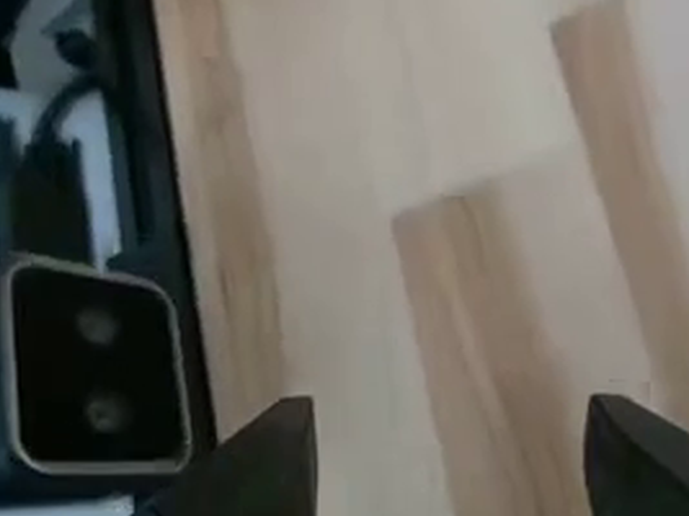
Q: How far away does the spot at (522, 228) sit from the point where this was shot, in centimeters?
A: 16.3 centimeters
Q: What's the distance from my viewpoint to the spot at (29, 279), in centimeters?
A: 16.4 centimeters
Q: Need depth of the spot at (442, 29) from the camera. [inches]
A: 7.2 inches
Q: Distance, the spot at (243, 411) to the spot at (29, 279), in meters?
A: 0.055 meters
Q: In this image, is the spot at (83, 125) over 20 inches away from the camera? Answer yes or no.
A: no
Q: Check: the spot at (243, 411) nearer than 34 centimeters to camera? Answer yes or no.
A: yes
